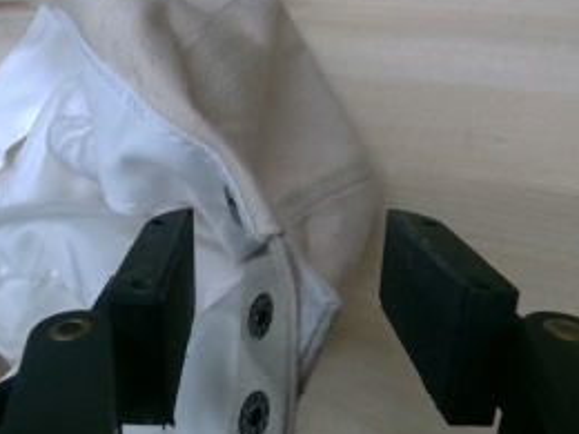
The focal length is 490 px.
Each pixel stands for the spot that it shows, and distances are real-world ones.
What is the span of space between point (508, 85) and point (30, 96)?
188mm

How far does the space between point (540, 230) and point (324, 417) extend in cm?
9.6

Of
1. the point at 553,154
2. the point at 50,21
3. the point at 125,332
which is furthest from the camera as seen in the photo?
the point at 50,21

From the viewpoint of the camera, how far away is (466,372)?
7.5 centimetres

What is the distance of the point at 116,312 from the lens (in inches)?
2.75

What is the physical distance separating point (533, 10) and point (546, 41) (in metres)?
0.012

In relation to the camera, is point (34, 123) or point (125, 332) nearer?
point (125, 332)

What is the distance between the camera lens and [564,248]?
161 mm

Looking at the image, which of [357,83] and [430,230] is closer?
[430,230]

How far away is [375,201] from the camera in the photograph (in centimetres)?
17.0

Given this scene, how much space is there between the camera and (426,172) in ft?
0.570

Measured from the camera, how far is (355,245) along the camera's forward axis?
0.154 meters

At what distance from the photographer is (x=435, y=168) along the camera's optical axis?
0.568 feet

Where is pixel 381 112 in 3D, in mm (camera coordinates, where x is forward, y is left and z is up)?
(180, -33, 38)

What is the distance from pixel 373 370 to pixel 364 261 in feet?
0.124

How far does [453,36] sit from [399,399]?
0.420 ft

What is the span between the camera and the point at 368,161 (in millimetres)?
174

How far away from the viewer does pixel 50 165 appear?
0.188 meters

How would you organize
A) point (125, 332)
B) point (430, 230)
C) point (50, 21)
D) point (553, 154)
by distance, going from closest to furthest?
point (125, 332)
point (430, 230)
point (553, 154)
point (50, 21)

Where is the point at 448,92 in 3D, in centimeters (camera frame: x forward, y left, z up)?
(17.5, -5.5, 4.4)

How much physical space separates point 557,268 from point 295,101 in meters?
0.101

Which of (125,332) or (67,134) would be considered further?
(67,134)

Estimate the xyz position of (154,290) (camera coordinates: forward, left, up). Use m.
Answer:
(0.070, 0.020, -0.011)
